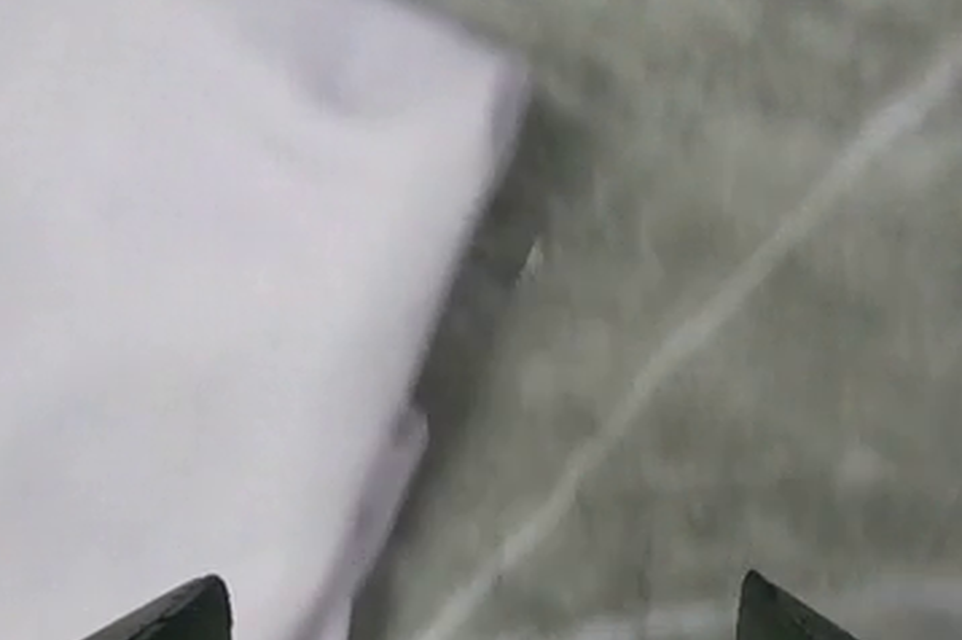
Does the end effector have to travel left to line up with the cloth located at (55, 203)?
Yes.
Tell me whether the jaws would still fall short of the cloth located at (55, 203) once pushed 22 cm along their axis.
No.
